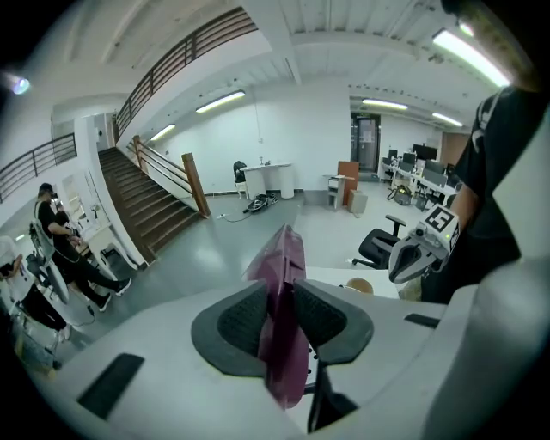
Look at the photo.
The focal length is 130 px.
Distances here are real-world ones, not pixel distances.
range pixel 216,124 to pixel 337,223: 3.6m.
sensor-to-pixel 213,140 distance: 2.9m.
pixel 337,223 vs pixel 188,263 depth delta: 0.9m.
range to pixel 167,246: 1.7m.
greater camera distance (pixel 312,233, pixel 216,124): Pixel 216,124.
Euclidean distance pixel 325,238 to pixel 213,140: 3.5m.
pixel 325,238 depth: 1.9m.
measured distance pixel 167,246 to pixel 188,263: 0.8m.
